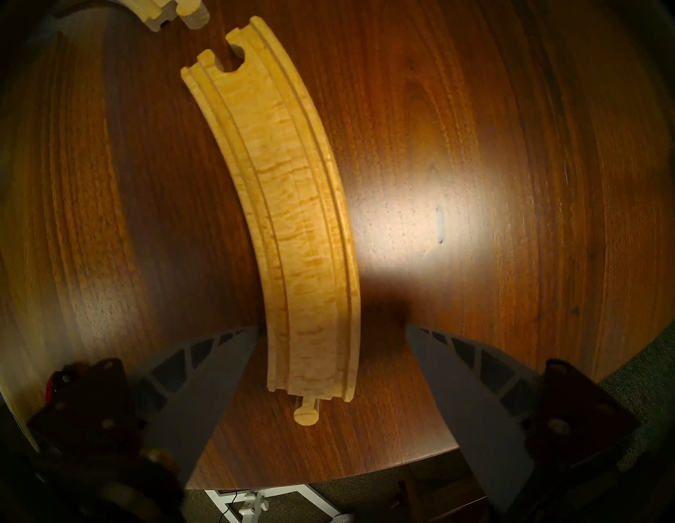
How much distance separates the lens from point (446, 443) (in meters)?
0.135

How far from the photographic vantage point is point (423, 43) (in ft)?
0.325

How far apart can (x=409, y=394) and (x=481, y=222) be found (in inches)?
3.67

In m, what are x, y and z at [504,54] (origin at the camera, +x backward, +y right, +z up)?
(-0.100, 0.083, 0.099)

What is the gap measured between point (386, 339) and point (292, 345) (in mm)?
45

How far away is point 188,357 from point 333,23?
14.4cm

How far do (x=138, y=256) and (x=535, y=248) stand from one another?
0.193 metres

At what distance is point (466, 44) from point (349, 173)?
0.084 m

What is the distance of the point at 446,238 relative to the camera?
4.50 inches

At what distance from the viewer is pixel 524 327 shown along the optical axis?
0.123m

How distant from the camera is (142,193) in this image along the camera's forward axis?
0.350ft

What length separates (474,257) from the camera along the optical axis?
0.116 m

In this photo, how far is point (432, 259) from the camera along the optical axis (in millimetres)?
116

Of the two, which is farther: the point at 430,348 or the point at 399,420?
the point at 399,420

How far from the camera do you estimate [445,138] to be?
0.350 ft

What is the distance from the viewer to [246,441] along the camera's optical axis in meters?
0.131

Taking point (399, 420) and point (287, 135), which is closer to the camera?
point (287, 135)

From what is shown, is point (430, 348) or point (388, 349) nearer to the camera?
point (430, 348)

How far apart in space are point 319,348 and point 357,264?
41 millimetres

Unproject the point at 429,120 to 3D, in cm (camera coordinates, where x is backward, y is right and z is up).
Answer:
(-10.5, 4.2, 6.0)

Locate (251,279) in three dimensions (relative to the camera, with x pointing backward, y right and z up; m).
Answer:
(-0.115, -0.037, -0.009)
